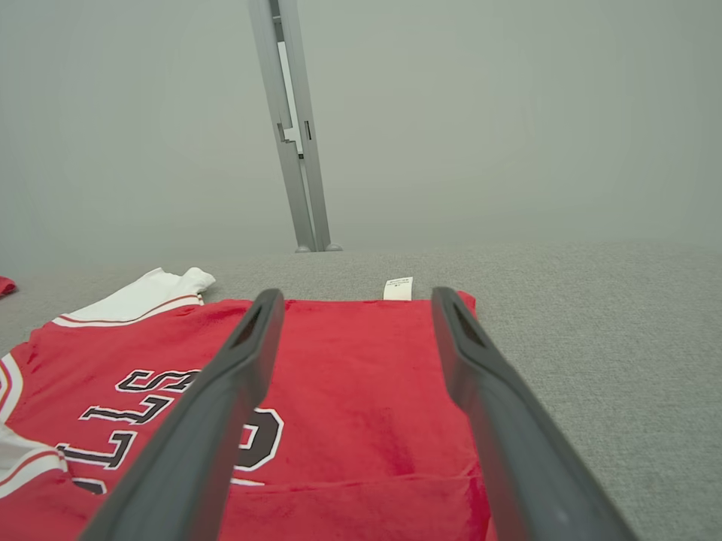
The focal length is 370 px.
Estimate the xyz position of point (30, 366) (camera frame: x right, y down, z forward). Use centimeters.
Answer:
(-29.9, 8.7, 31.4)

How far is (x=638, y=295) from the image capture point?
345 millimetres

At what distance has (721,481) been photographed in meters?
0.196

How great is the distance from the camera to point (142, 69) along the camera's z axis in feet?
2.257

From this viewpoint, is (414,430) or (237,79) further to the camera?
(237,79)

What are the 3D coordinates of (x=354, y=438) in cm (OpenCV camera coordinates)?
(-0.4, 10.5, 23.2)

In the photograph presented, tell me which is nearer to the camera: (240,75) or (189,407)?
(189,407)

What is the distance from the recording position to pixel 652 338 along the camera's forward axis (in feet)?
0.960

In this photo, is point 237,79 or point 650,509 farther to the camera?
point 237,79

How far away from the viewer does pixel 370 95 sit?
2.232 ft

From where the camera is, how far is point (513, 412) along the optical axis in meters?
0.069

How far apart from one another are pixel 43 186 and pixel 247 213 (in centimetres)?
50.2

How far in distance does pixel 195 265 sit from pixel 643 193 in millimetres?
813

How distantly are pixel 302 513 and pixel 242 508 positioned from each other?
0.034 metres

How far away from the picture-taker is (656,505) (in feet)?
0.621

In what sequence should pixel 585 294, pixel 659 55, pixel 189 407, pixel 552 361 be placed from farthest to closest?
pixel 659 55
pixel 585 294
pixel 552 361
pixel 189 407

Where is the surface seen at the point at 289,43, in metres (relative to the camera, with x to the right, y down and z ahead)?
(-0.128, -0.408, 0.652)

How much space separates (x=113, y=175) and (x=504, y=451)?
0.964m

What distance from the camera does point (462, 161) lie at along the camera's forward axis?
72.3cm

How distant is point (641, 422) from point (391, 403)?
0.153 meters

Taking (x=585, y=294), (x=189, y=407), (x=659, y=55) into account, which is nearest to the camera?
(x=189, y=407)

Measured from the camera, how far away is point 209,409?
0.067 meters

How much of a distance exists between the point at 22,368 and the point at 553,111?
0.830 meters
